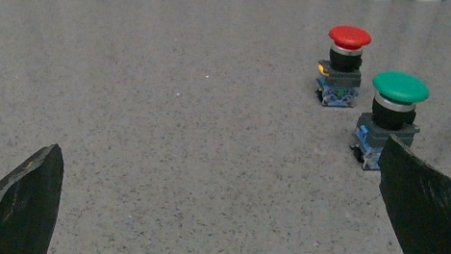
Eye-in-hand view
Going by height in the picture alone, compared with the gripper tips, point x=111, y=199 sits lower.
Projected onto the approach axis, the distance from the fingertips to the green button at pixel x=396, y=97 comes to 155 millimetres.
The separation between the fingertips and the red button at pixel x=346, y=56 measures 303 millimetres.
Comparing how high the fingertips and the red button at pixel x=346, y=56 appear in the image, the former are lower.
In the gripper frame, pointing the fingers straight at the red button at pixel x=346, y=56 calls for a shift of 150 millimetres right and 98 millimetres down.
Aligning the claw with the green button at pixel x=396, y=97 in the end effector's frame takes 150 millimetres right and 86 millimetres down.
